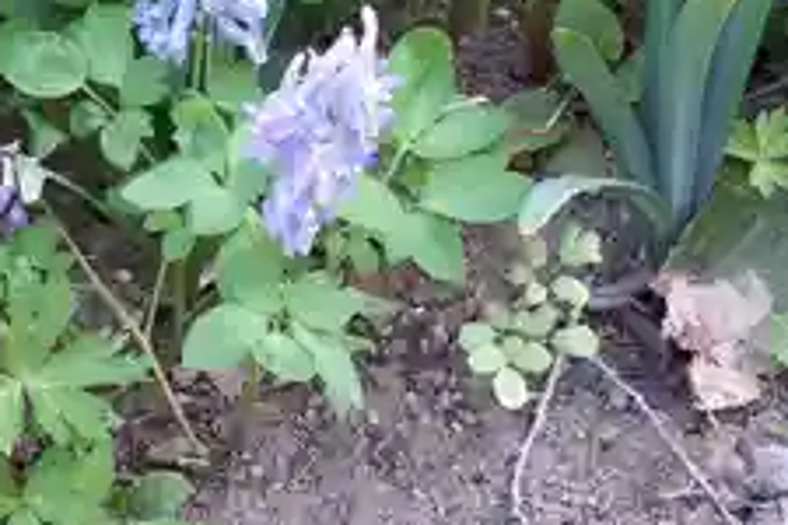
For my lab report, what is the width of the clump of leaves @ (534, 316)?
Approx. 4.0 cm
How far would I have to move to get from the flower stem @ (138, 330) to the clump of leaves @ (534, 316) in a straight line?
Approx. 13.9 cm
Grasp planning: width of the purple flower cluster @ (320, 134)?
Approx. 3.7 cm
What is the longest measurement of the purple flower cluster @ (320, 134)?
Approx. 7.2 cm
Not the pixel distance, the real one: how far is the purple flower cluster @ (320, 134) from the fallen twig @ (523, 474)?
Approx. 22.9 cm
